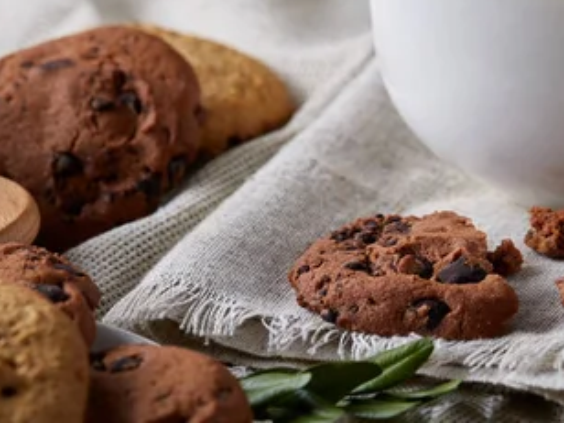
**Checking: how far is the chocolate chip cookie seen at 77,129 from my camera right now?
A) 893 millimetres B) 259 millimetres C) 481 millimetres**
C) 481 millimetres

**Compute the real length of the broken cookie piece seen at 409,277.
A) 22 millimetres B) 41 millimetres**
B) 41 millimetres

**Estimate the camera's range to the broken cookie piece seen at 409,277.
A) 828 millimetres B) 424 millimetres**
B) 424 millimetres

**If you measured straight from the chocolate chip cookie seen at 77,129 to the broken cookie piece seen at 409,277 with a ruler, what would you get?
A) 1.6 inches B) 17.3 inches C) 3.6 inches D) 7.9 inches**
C) 3.6 inches

